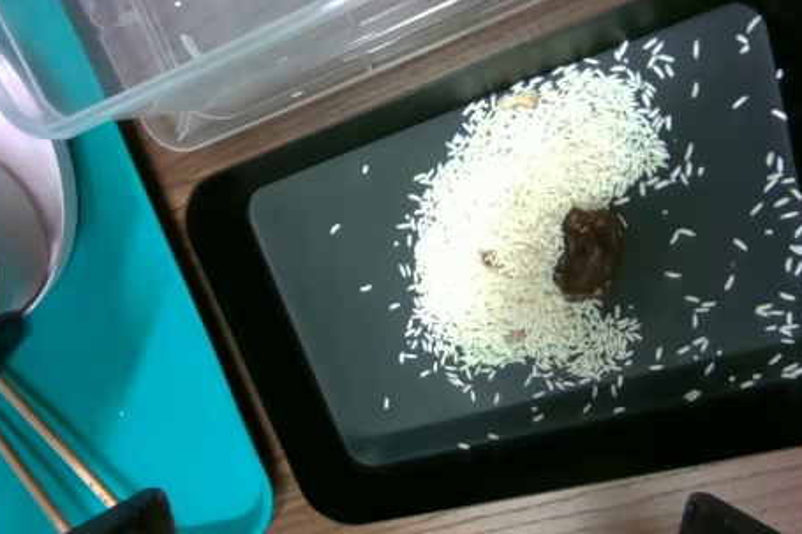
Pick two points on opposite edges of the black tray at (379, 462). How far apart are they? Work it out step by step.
Actual size ~ 20.2 cm
Edge pixels: (506, 55), (582, 482)
Size in the image = sqrt((582 - 506)**2 + (482 - 55)**2) = 434 px
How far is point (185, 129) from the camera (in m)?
0.288
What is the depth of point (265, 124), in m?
0.280
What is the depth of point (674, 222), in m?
0.253
